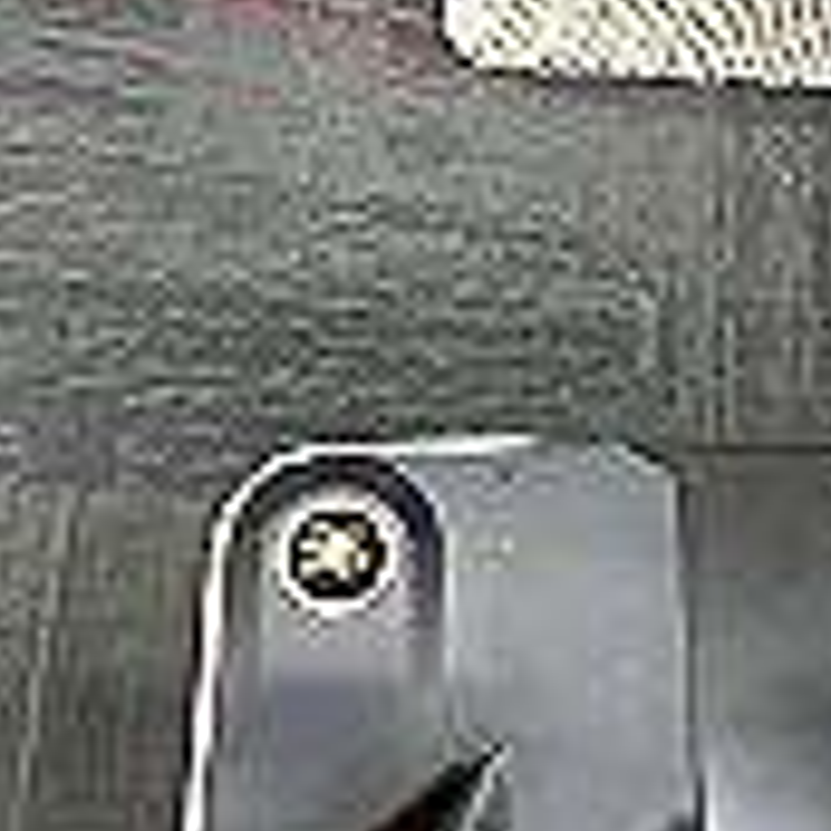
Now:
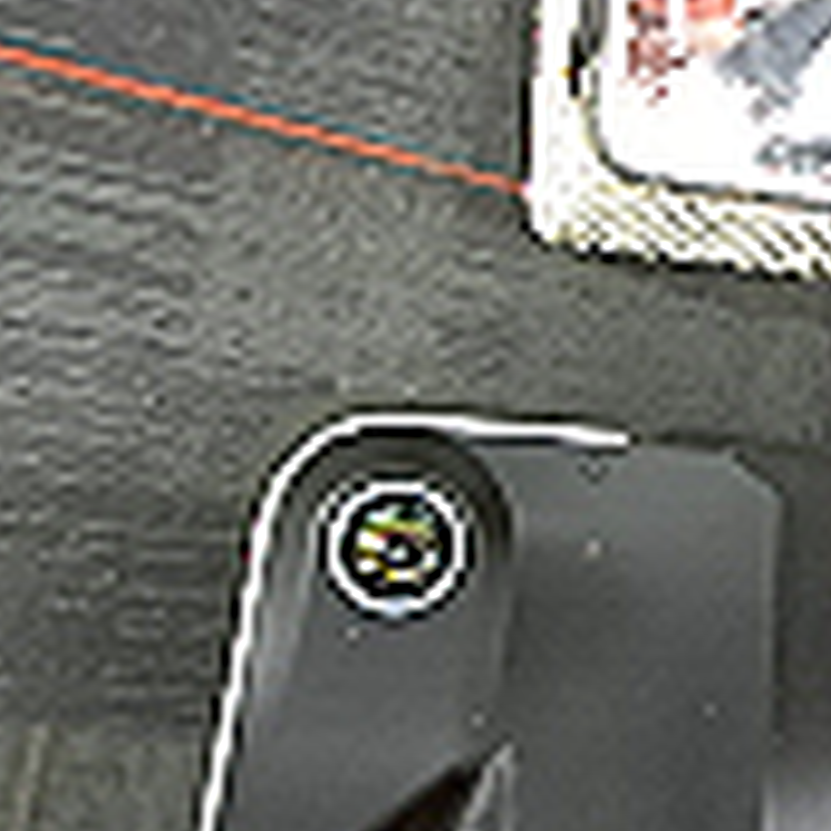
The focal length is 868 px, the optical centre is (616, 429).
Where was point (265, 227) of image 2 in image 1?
[226, 62]
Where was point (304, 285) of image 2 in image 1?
[264, 108]
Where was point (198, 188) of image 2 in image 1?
[164, 33]
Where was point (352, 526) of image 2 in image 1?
moved
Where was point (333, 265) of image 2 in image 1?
[287, 91]
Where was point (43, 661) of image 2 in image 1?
[65, 433]
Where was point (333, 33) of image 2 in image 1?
out of view
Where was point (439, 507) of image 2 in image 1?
moved
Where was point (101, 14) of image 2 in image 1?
out of view
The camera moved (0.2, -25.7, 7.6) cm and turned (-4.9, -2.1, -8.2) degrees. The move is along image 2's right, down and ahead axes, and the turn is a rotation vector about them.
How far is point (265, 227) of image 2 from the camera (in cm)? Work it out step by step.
Match in image 1: (226, 62)
Lens distortion: small
With the camera's turn undone = (226, 62) rotated by (4.9, 2.1, 8.2) degrees = (310, -75)
Disparity in y = -75 - 227 = -302 px
Pixels from centre = -75 - 429 = -504 px
Depth = (focal length × move down - pixels from centre × move ahead) / disparity = (868 × (-25.7) - (-504) × 7.6) / (-302) = (-22307.6 - (-3830.4)) / (-302) = -18477.2 / (-302) = 61.2 cm
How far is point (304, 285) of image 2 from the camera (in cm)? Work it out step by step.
Match in image 1: (264, 108)
Lens distortion: small
With the camera's turn undone = (264, 108) rotated by (4.9, 2.1, 8.2) degrees = (343, -21)
Disparity in y = -21 - 285 = -306 px
Pixels from centre = -21 - 429 = -450 px
Depth = (focal length × move down - pixels from centre × move ahead) / disparity = (868 × (-25.7) - (-450) × 7.6) / (-306) = (-22307.6 - (-3420)) / (-306) = -18887.6 / (-306) = 61.7 cm
